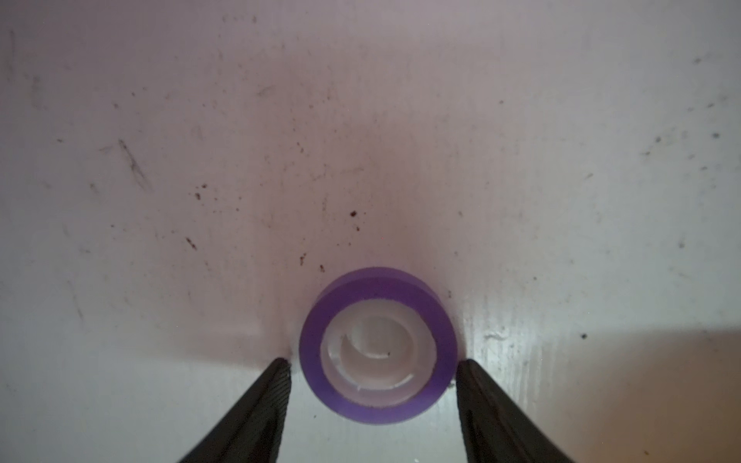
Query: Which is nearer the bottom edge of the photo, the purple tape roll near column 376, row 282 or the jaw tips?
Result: the jaw tips
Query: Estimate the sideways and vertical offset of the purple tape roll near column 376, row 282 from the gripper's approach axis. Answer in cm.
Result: right by 0.2, then up by 3.4
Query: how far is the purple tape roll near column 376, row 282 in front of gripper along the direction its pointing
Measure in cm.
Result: 0.8
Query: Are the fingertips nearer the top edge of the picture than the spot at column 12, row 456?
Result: yes
